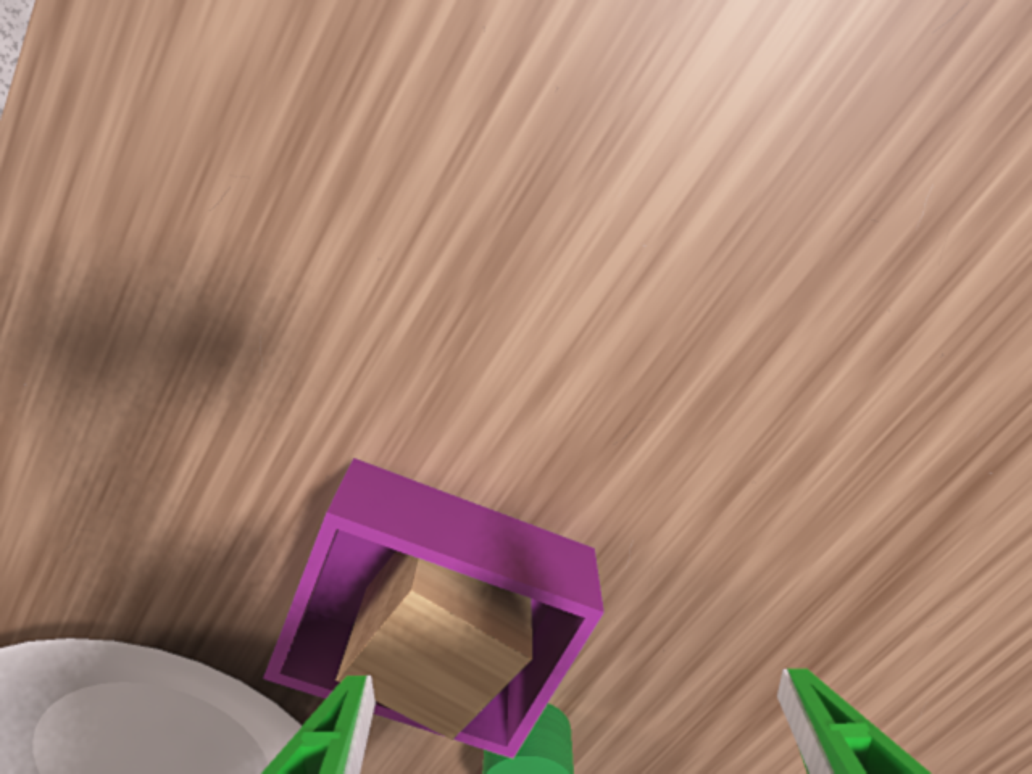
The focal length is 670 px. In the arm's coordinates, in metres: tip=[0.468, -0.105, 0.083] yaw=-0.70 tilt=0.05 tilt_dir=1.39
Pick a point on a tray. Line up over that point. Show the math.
Tray: at (452, 547)
Going straight down, the gripper lands at: (552, 390)
Offset right in the image ≈ -0.037 m
Offset up in the image ≈ -0.047 m
Image right, in the arm's axes = (cos(yaw), sin(yaw)) = (cos(-0.70), sin(-0.70)) = (0.765, -0.644)
Image up, in the arm's axes = (-sin(yaw), cos(yaw)) = (0.644, 0.765)
Move = offset right × image right + offset up × image up = -0.037 × (0.765, -0.644) + (-0.047) × (0.644, 0.765) = (-0.059, -0.012) m
Target = tip + move = (0.468, -0.105) + (-0.059, -0.012) = (0.409, -0.117) m
Distance to move = √((-0.059)² + (-0.012)²) = 0.060 m
Lined up already (within 0.02 m)? 0.060 ≥ 0.02, so no
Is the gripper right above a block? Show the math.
Block: at (437, 642)
Going straight down, the gripper lands at: (552, 390)
Offset right in the image ≈ -0.040 m
Offset up in the image ≈ -0.072 m
Image right, in the arm's axes = (cos(yaw), sin(yaw)) = (cos(-0.70), sin(-0.70)) = (0.765, -0.644)
Image up, in the arm's axes = (-sin(yaw), cos(yaw)) = (0.644, 0.765)
Move = offset right × image right + offset up × image up = -0.040 × (0.765, -0.644) + (-0.072) × (0.644, 0.765) = (-0.077, -0.029) m
Target = tip + move = (0.468, -0.105) + (-0.077, -0.029) = (0.391, -0.134) m
Distance to move = √((-0.077)² + (-0.029)²) = 0.082 m
Lined up (within 0.02 m)? 0.082 ≥ 0.02, so no
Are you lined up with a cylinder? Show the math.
Cylinder: at (539, 749)
Going straight down, the gripper lands at: (552, 390)
Offset right in the image ≈ -0.006 m
Offset up in the image ≈ -0.158 m
Image right, in the arm's axes = (cos(yaw), sin(yaw)) = (cos(-0.70), sin(-0.70)) = (0.765, -0.644)
Image up, in the arm's axes = (-sin(yaw), cos(yaw)) = (0.644, 0.765)
Move = offset right × image right + offset up × image up = -0.006 × (0.765, -0.644) + (-0.158) × (0.644, 0.765) = (-0.106, -0.117) m
Target = tip + move = (0.468, -0.105) + (-0.106, -0.117) = (0.362, -0.222) m
Distance to move = √((-0.106)² + (-0.117)²) = 0.158 m
Lined up (within 0.02 m)? 0.158 ≥ 0.02, so no
